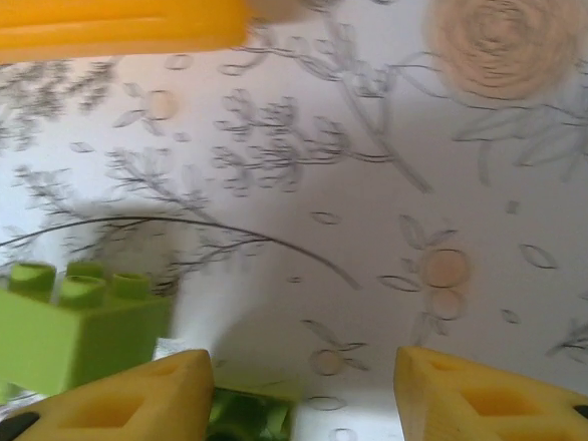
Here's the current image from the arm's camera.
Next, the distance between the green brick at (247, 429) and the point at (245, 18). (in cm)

roughly 10.0 centimeters

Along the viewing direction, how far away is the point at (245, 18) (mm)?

roughly 79 millimeters

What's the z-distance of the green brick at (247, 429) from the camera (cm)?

roughly 10.4 centimeters

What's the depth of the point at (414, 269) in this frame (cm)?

roughly 10.7 centimeters

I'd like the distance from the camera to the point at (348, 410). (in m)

roughly 0.113 meters

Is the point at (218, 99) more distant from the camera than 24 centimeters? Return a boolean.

false

